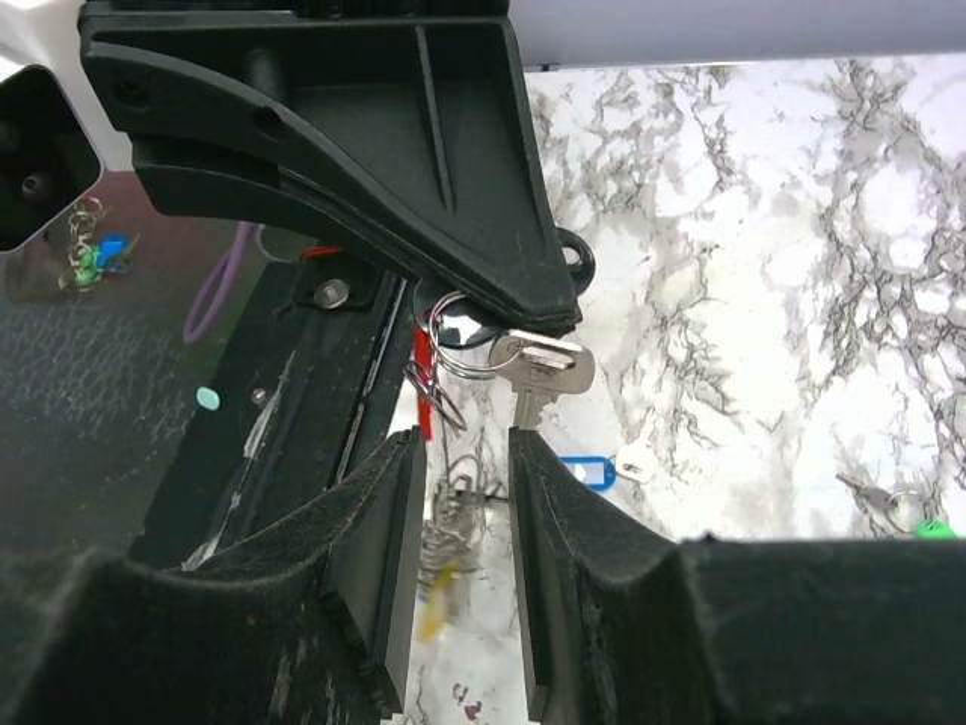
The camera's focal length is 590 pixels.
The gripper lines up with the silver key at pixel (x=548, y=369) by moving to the right.
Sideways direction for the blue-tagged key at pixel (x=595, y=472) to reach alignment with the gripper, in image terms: left.
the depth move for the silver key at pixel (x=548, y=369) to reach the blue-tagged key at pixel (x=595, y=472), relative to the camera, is farther
